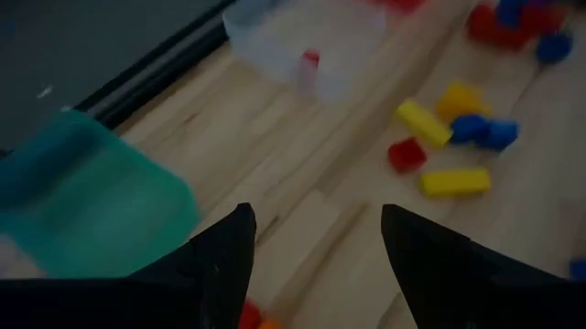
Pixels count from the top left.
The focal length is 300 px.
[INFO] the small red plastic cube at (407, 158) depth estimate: 34 centimetres
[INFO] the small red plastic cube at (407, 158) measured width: 4 centimetres
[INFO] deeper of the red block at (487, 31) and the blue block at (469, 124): the red block
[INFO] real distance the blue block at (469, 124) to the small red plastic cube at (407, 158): 9 centimetres
